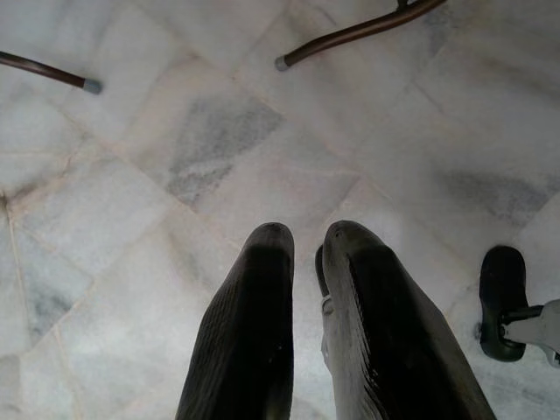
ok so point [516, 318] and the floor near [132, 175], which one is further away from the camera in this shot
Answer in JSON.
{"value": "floor near [132, 175]"}
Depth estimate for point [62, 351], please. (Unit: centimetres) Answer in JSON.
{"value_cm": 71.6}
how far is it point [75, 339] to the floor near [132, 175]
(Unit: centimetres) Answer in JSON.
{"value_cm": 35.2}
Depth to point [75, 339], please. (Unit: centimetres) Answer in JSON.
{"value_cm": 71.4}
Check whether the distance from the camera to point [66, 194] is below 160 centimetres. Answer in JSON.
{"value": true}
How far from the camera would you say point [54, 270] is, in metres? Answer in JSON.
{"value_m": 0.726}
